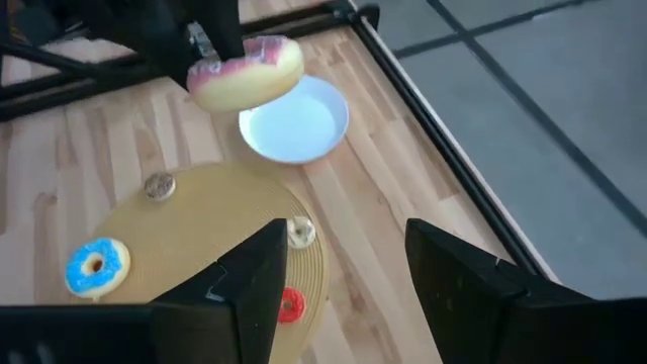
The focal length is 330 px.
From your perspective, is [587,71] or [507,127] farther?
[587,71]

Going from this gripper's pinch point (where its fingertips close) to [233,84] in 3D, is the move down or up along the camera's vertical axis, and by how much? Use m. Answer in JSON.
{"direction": "up", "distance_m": 0.077}

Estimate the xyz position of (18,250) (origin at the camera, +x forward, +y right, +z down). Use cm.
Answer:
(49.2, -45.7, 10.5)

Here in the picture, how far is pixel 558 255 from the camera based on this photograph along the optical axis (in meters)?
1.36

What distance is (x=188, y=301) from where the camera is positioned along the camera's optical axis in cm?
5.7

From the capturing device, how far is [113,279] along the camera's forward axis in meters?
0.45

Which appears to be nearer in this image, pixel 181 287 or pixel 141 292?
pixel 181 287

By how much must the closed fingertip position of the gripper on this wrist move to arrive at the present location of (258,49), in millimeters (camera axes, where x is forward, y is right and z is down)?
(100, -51, -102)

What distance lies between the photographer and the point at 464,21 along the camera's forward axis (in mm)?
2091

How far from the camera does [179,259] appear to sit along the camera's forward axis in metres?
0.48

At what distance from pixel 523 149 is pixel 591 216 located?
1.359 ft

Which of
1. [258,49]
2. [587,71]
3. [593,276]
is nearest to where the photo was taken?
[258,49]

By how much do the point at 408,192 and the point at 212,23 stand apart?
16.26 inches

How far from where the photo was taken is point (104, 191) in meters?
0.54

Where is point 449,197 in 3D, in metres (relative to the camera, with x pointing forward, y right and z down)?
(0.535, 0.207, 0.027)

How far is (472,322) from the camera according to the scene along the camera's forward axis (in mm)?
69

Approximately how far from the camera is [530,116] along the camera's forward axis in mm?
1723

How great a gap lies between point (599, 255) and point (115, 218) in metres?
1.73

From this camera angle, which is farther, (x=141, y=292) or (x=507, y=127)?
(x=507, y=127)

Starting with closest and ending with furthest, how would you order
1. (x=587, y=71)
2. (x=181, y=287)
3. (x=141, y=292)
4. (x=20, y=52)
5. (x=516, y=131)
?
(x=181, y=287) < (x=141, y=292) < (x=20, y=52) < (x=516, y=131) < (x=587, y=71)

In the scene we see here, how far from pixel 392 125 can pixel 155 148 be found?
427 mm

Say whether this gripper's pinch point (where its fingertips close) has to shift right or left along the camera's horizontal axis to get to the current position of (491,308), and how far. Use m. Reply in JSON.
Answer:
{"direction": "right", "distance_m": 0.022}

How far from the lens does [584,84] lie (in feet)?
6.01

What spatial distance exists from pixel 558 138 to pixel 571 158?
123mm

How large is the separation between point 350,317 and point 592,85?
7.048 ft

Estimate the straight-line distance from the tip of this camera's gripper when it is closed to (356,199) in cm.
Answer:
42.8

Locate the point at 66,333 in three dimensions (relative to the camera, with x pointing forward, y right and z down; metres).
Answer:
(0.035, -0.027, 0.016)
